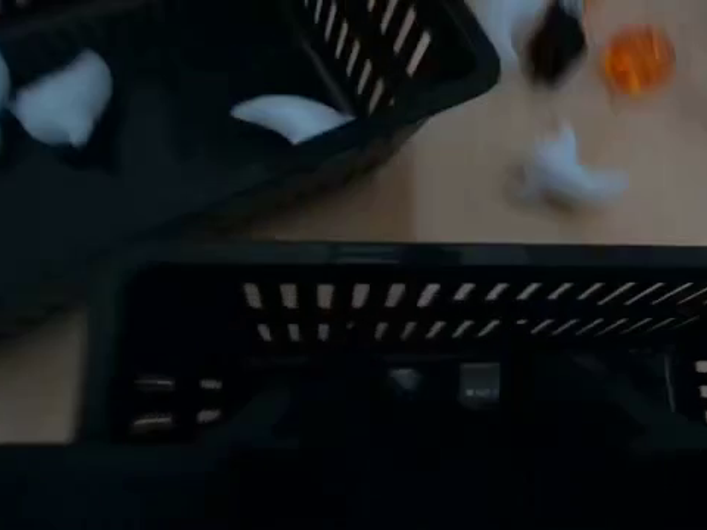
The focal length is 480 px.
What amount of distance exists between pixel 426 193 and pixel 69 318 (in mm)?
102

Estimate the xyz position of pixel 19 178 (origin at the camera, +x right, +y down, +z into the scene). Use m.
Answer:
(-0.089, -0.023, 0.135)

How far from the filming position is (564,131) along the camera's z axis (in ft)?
0.487

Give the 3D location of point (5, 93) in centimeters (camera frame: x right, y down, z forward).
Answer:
(-9.4, -4.7, 13.8)

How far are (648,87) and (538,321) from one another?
0.393ft

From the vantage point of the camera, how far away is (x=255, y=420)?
0.213 feet

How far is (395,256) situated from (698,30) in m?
0.190

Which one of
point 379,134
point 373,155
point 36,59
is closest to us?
point 379,134

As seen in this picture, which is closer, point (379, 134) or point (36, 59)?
point (379, 134)

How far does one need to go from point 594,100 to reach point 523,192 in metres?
0.048

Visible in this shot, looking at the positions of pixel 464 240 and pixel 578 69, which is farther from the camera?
pixel 578 69

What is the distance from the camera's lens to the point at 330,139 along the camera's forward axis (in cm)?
9.0

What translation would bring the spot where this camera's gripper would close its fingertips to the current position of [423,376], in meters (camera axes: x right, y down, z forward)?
(-0.002, 0.009, 0.014)

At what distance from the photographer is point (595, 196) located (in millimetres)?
146

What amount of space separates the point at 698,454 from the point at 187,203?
0.270 ft

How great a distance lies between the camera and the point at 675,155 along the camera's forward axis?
157mm

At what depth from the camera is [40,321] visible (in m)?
0.126

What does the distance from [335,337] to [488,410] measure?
0.048m

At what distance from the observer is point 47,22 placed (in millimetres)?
149

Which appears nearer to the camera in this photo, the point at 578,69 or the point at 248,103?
the point at 248,103

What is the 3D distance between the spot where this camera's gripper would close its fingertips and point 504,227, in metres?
0.055

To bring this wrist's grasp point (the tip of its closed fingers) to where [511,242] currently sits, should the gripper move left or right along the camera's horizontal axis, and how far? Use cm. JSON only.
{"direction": "right", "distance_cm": 2.8}

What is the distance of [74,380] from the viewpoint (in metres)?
0.124

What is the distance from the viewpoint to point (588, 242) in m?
0.145

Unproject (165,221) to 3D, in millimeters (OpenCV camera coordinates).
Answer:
(-33, -8, 86)

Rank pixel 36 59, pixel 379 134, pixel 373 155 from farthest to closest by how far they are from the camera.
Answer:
pixel 36 59 > pixel 373 155 > pixel 379 134

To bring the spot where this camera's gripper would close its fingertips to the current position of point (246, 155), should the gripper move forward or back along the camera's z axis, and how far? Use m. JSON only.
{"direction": "forward", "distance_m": 0.035}
